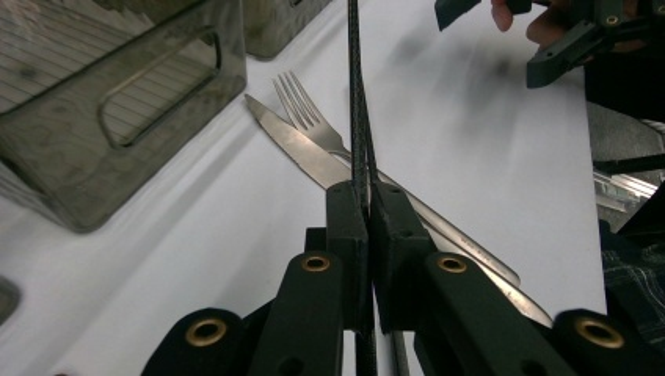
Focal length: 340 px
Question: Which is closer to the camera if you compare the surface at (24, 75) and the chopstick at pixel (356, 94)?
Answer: the chopstick at pixel (356, 94)

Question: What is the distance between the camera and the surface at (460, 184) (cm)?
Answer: 22.6 cm

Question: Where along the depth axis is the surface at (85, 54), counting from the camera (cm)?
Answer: 25.0 cm

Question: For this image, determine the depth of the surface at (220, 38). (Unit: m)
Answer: 0.198 m

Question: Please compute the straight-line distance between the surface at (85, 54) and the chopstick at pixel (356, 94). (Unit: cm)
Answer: 23.6 cm

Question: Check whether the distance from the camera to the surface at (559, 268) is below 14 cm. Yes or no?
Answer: no

